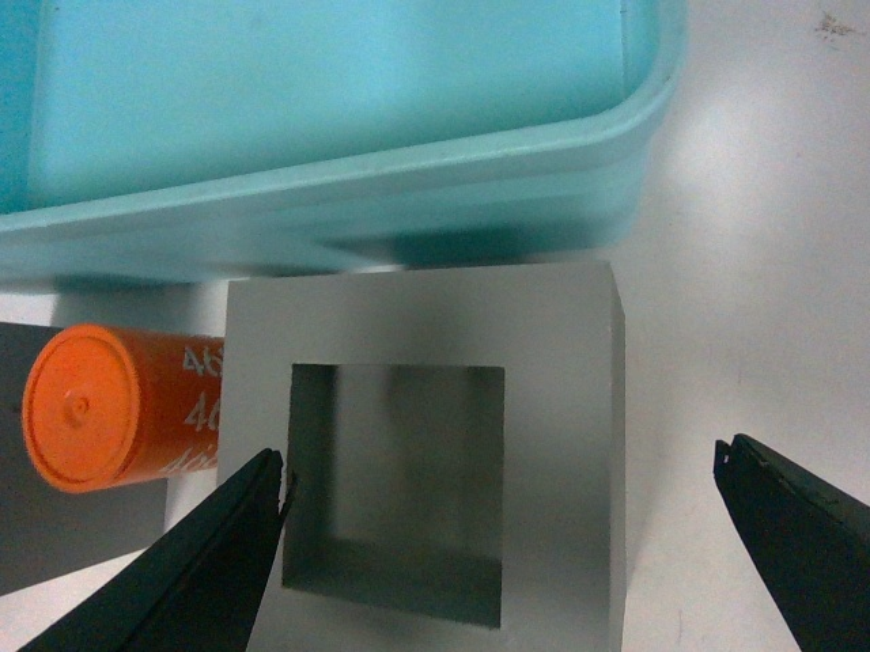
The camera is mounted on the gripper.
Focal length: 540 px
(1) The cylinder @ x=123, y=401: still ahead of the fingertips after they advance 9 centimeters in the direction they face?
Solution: no
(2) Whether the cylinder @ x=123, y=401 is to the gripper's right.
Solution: no
